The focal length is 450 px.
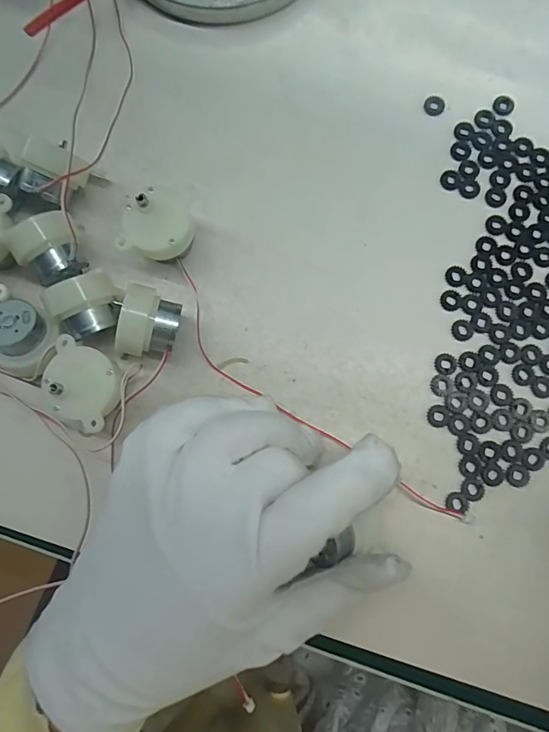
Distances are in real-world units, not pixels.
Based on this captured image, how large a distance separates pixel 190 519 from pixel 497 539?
141 millimetres

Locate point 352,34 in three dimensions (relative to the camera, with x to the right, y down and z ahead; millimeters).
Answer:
(43, -184, 251)

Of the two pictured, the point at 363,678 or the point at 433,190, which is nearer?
the point at 433,190

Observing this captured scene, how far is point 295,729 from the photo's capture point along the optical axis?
235 mm

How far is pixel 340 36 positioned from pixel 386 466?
23.4cm

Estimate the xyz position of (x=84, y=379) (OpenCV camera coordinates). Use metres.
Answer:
(-0.083, 0.006, 0.197)

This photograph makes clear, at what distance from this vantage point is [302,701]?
11.06 inches

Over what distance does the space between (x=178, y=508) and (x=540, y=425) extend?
16.9cm

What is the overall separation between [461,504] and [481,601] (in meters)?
0.04

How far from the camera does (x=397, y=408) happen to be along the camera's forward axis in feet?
0.71

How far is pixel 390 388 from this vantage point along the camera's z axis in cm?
21.9

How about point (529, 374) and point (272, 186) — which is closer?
point (529, 374)

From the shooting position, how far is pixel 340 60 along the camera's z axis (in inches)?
9.83

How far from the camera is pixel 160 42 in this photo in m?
0.25

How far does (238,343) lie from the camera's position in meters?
0.23

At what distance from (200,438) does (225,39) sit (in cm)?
22.4

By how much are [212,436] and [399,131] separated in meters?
0.19

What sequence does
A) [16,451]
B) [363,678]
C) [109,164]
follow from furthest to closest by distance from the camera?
[363,678] > [16,451] > [109,164]

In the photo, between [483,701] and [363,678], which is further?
[363,678]

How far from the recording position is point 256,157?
0.808 ft

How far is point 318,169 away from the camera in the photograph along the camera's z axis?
9.57 inches

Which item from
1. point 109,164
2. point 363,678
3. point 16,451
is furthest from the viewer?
point 363,678

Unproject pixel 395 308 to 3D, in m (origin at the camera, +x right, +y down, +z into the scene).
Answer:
(0.060, -0.029, 0.225)
